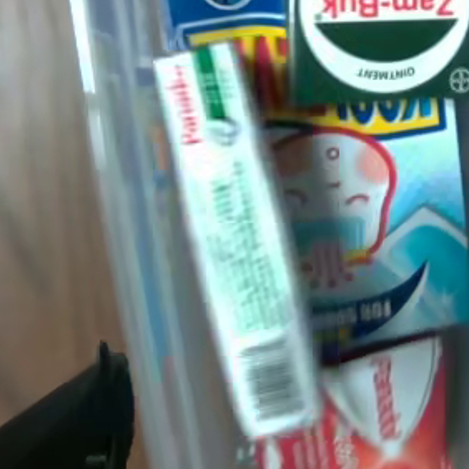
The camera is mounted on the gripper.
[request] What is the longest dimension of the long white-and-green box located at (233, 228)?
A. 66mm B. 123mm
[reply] B
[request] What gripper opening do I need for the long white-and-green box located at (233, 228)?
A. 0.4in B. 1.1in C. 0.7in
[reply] B
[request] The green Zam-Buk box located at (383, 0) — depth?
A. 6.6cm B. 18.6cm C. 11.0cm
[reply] B
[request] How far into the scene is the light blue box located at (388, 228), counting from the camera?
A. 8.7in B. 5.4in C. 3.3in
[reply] A
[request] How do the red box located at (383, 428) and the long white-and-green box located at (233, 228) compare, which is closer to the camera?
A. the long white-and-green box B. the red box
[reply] A
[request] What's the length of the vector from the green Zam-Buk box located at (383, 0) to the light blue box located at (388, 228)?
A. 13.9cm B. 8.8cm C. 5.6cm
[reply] B
